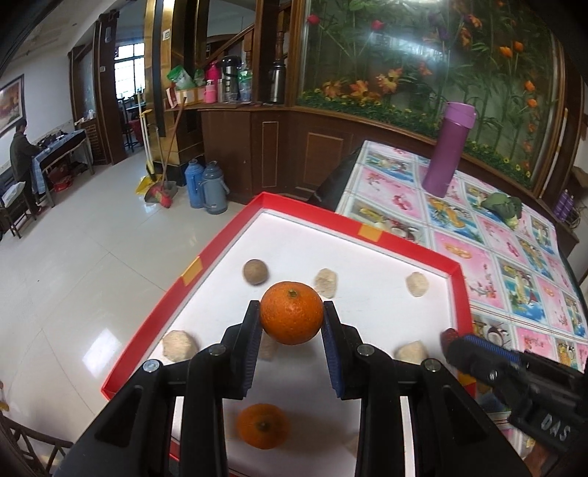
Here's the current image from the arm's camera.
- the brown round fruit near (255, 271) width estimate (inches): 0.9
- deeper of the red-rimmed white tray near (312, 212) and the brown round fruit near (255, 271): red-rimmed white tray
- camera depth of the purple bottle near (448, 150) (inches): 13.8
